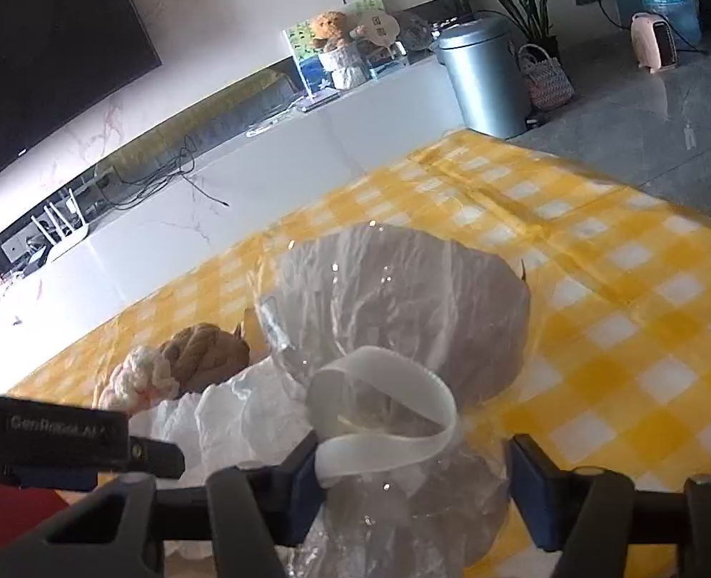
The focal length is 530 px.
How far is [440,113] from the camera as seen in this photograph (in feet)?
5.958

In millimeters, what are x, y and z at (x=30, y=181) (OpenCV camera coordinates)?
(-1242, -414, 1731)

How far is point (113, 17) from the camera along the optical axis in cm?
149.0

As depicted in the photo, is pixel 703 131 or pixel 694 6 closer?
pixel 703 131

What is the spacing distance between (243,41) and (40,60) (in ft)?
2.416

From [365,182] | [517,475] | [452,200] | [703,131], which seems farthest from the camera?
[703,131]

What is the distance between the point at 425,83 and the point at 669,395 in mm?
1697

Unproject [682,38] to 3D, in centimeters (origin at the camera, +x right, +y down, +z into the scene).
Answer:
(129.2, -105.7, 171.8)

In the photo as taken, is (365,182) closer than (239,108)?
Yes

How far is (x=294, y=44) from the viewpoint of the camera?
1789mm

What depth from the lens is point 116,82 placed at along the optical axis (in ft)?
5.241

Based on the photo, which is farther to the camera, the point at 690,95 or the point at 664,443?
the point at 690,95

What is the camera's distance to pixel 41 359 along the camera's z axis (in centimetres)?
176.4

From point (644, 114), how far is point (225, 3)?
1.467m

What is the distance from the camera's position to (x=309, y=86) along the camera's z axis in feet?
6.127

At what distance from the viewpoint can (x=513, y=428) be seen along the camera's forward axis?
11.22 inches

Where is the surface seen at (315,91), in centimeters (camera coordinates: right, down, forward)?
(-15.8, -72.1, 187.2)

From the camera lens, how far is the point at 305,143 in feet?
5.707

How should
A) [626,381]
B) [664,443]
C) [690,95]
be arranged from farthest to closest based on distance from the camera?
[690,95] → [626,381] → [664,443]

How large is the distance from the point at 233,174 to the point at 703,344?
162.3 centimetres

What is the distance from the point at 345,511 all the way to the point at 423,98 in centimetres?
182.5

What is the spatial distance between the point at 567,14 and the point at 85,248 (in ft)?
7.057

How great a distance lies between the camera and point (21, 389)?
0.634 meters
